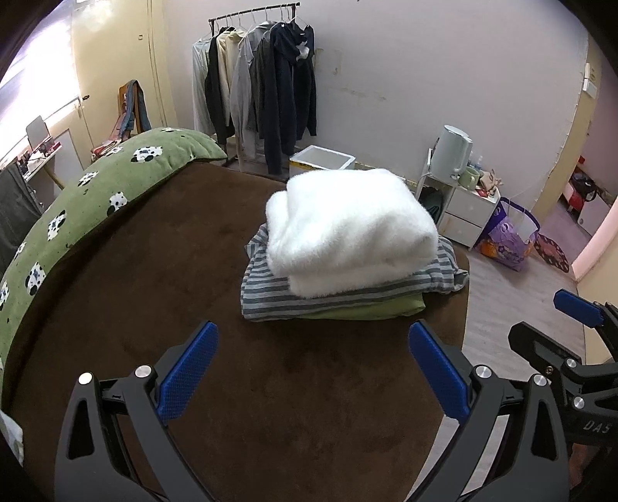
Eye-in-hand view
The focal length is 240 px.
Operator: What's farther from the viewpoint: the white fleece located at x=348, y=228 or the spot at pixel x=235, y=127?
Robot: spot at pixel x=235, y=127
Operator: Please report the distance between the lens and the spot at pixel x=464, y=107. [m] Just the number.
Robot: 1.132
Operator: Give an estimate of the distance between the spot at pixel x=330, y=202 and the white fleece located at x=348, y=228. [m] Just the number.
Robot: 0.079
Operator: How far back from the lens is the spot at pixel x=330, y=202 in m? Just the number.
Robot: 0.451
Operator: Can you tell how far the spot at pixel x=283, y=397 is from the camera in m? Just the number.
Robot: 0.436
Operator: How much extra depth does the spot at pixel x=111, y=190 have over the spot at pixel x=356, y=385 in m? Just the number.
Robot: 0.245
